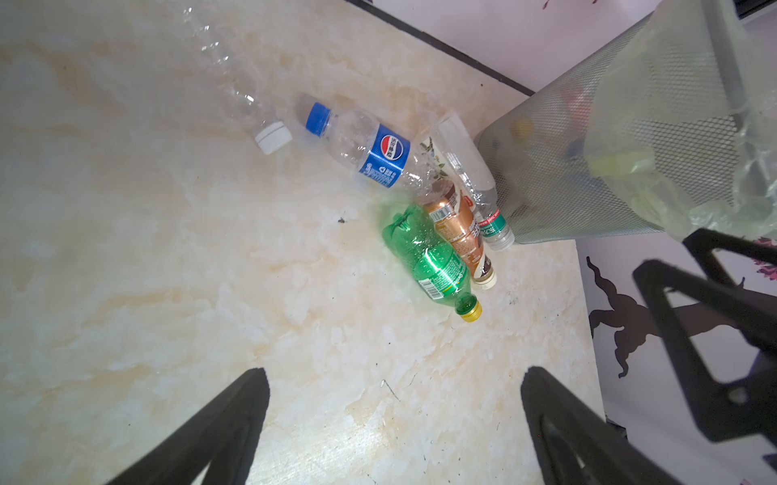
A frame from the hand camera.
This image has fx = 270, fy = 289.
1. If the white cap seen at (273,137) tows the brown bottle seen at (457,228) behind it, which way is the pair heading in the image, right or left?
Left
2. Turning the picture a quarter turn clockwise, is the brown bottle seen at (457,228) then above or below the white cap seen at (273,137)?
Below
